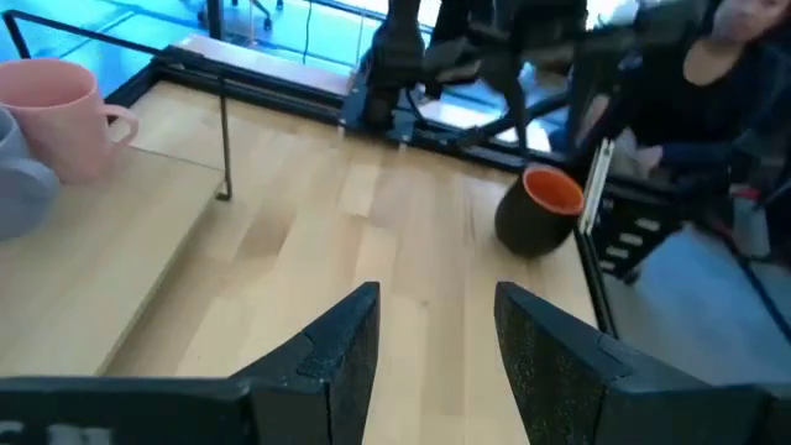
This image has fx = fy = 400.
Is the pink mug at (61, 114) right of the gripper or left of it?
=> left
What is the vertical displacement of the pink mug at (61, 114) from the gripper axis in the end effector's frame, in metres?
=> 0.028 up
How much further along its pointing direction must the tool tip go to reach the level of the pink mug at (61, 114), in metres? Digits only.
=> 0.283
Distance the end effector must still advance to come level with the red mug at (540, 210), in metres? Digits only.
=> 0.389
